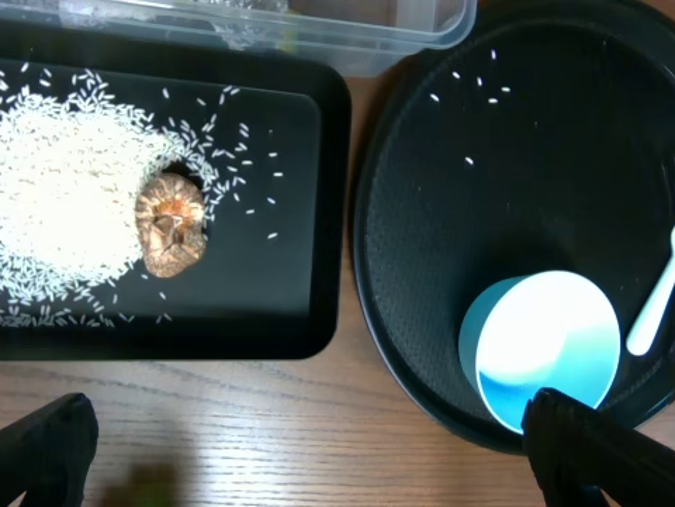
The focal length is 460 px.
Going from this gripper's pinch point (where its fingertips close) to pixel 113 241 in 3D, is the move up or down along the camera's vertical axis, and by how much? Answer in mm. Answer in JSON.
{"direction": "up", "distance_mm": 42}

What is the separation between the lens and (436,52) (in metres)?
0.328

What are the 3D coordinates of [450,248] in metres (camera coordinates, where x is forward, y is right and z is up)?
(0.355, 0.086, 0.004)

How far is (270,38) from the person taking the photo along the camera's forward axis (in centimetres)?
24.3

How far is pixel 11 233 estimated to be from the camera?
0.892ft

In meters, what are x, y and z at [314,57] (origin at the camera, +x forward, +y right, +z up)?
(0.274, -0.014, 0.118)

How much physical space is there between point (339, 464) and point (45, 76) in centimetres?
33.5

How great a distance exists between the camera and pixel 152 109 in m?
0.288

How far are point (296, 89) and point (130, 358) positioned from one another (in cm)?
20.5

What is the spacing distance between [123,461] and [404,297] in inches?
9.08

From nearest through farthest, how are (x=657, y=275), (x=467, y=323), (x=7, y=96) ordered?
(x=7, y=96)
(x=467, y=323)
(x=657, y=275)

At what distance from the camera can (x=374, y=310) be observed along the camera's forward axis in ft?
1.103

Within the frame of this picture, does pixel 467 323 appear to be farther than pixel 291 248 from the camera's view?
Yes

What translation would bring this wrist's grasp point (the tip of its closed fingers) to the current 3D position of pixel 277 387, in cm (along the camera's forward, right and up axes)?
(23.6, -3.7, -6.4)

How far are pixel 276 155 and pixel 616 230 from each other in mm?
291

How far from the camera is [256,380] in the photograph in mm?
326

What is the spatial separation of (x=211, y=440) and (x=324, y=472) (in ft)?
0.295

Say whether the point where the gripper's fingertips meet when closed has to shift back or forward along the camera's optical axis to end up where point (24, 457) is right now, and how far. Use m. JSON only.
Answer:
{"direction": "back", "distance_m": 0.026}

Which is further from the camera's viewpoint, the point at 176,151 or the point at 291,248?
the point at 291,248

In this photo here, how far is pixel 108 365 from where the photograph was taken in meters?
0.298

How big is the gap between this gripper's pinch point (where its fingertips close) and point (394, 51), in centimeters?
21.6

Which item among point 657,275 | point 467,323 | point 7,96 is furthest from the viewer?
point 657,275

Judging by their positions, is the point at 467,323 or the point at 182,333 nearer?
the point at 182,333

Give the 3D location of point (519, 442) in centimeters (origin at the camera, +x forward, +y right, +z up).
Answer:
(37.5, 14.6, -15.3)

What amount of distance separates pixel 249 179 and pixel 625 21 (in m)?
0.321

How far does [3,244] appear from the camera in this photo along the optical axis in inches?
10.68

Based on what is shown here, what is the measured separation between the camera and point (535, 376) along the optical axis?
375 millimetres
